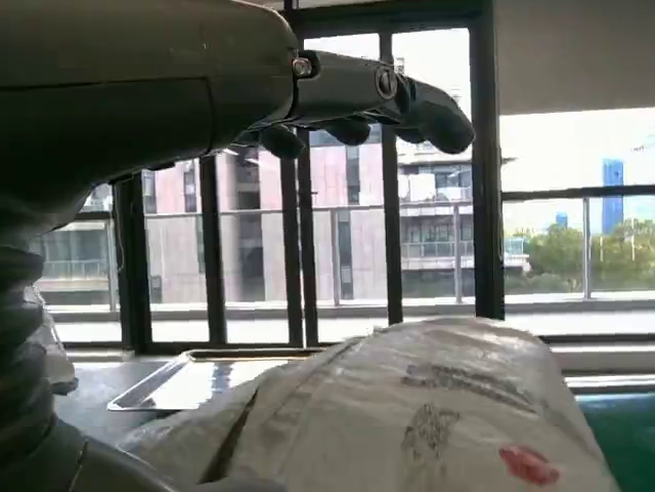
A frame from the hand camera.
Question: So how far away from us is the surface at column 593, row 364 in this picture?
Answer: 2.44 m

Question: Is the surface at column 80, row 273 nearer than 2 m to the camera or not?
Answer: no

Question: What's the distance from my viewpoint to the surface at column 651, row 290?
Answer: 2.65 m

Question: The surface at column 653, row 157 — depth?
Answer: 2.57 m

Question: What distance is the surface at column 333, row 21 from the camera at?
Answer: 2.74 m

Question: Determine whether the surface at column 348, row 330 is located at a distance greater than 5 m from the camera.
Answer: no

